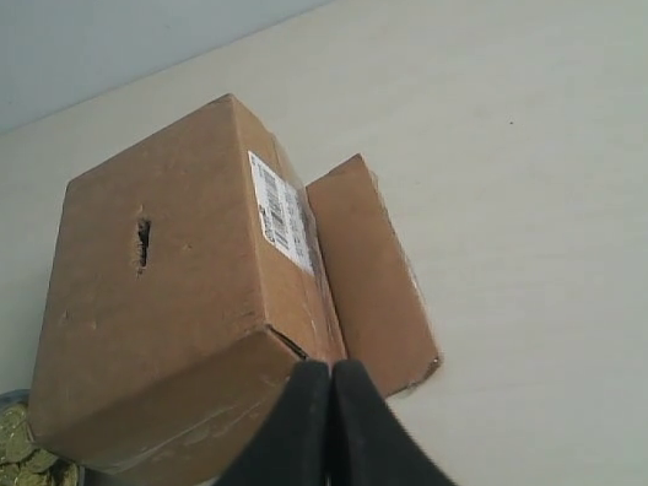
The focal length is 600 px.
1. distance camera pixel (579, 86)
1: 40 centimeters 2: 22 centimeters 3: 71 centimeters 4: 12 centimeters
1
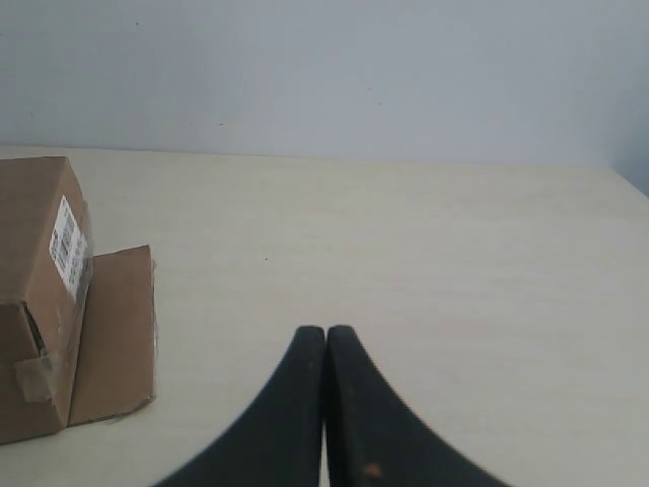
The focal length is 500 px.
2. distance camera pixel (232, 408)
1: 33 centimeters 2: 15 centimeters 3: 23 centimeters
1
